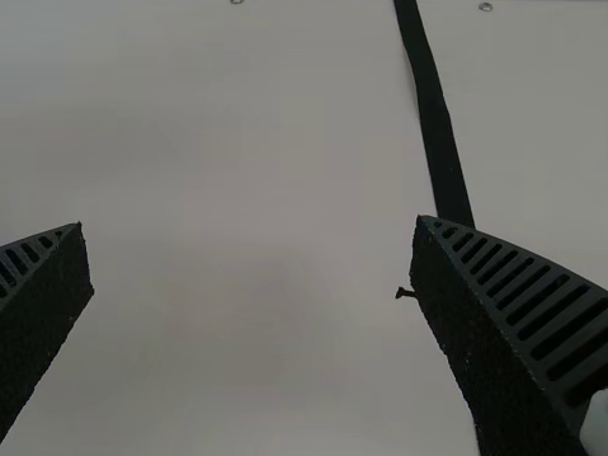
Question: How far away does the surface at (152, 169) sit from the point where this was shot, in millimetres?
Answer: 369mm.

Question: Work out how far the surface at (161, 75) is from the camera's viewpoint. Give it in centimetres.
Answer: About 43.7cm.

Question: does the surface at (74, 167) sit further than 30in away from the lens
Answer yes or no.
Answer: No

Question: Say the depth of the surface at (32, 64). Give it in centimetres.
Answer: 44.2cm.

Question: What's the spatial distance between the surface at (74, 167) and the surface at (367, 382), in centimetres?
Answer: Roughly 26.2cm in a straight line.

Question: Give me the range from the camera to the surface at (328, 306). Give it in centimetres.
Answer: 30.6cm.

